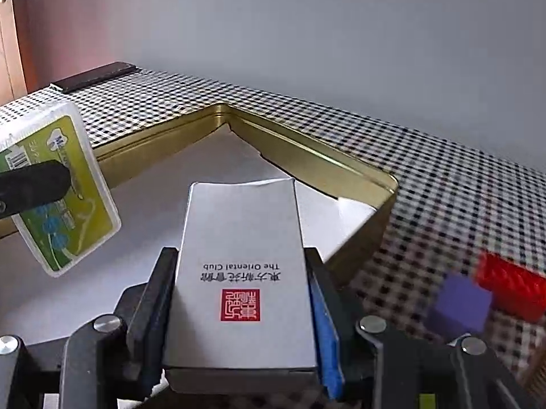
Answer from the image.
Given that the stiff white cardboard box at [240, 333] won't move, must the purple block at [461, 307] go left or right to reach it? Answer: Left.
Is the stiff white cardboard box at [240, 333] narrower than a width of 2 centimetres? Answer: No.
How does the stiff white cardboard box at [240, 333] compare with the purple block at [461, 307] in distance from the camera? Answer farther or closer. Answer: Closer.
